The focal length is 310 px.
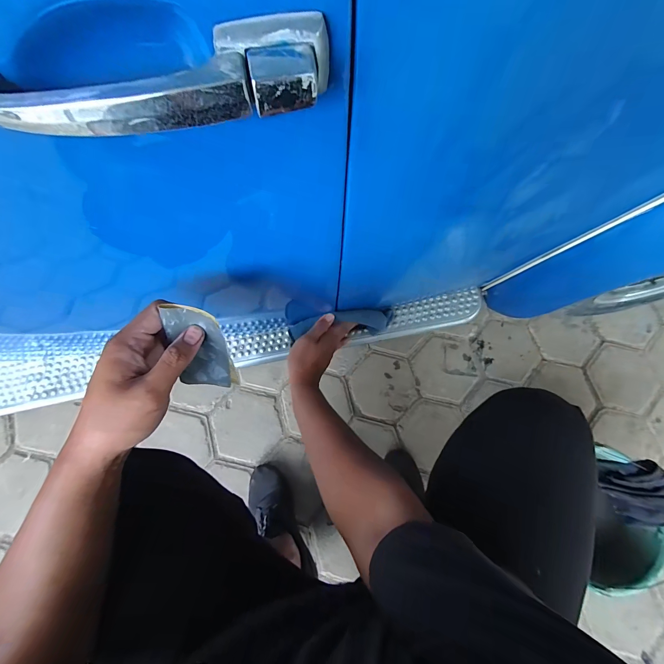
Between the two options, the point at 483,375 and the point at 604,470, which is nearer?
the point at 604,470

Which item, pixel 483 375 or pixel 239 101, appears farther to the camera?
pixel 483 375

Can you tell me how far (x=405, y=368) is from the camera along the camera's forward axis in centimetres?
93.7

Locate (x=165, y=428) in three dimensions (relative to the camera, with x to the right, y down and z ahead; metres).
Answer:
(-0.446, 0.258, 0.832)

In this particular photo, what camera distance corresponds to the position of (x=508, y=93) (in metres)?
0.203

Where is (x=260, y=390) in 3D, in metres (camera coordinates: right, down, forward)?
(-0.210, 0.173, 0.913)

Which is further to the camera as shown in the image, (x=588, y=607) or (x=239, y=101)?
(x=588, y=607)

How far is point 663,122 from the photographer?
0.933ft

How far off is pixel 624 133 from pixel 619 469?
759mm

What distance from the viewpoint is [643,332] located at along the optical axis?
3.163ft

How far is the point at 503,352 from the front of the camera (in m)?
0.958

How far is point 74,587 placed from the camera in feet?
0.956

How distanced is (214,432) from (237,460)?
10.3cm

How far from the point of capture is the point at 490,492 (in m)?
0.463

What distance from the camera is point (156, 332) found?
320 mm

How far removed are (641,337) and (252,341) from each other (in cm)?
116.4

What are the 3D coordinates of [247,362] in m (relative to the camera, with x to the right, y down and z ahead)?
(-0.188, 0.068, 0.694)

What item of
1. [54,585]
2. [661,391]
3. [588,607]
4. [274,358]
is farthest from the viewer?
[661,391]

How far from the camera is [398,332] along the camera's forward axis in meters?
0.712

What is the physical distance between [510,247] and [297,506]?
78.2cm

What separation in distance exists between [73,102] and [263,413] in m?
0.830

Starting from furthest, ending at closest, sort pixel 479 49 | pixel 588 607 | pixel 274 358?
pixel 588 607 → pixel 274 358 → pixel 479 49

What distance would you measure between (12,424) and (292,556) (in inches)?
33.03
